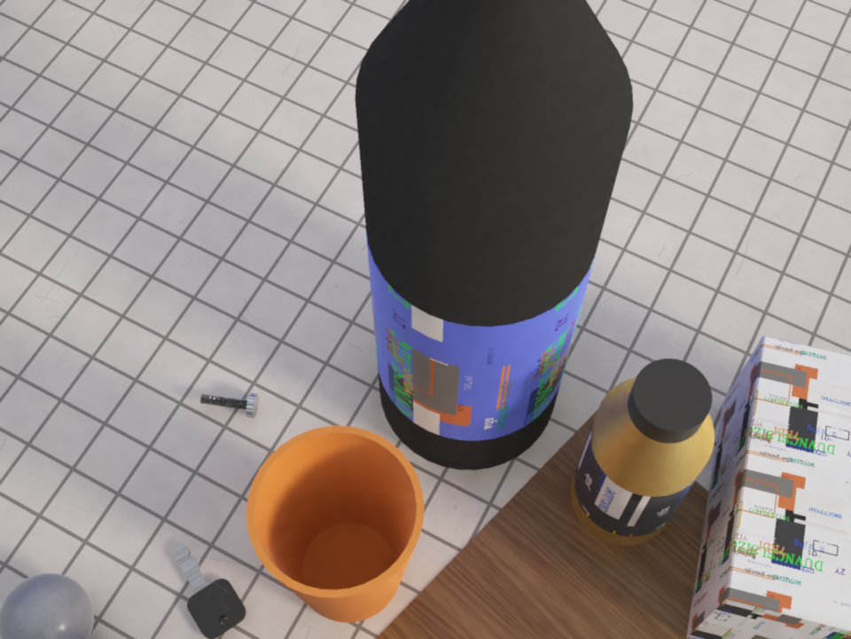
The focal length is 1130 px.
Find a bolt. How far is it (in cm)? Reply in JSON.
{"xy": [234, 403], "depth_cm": 55.3}
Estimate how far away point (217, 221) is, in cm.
60.9
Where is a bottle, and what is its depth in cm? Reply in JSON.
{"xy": [644, 453], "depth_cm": 44.4}
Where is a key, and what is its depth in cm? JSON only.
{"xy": [209, 597], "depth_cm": 51.5}
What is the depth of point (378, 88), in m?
0.343
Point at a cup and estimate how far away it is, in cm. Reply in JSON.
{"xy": [337, 519], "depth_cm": 52.6}
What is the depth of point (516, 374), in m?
0.452
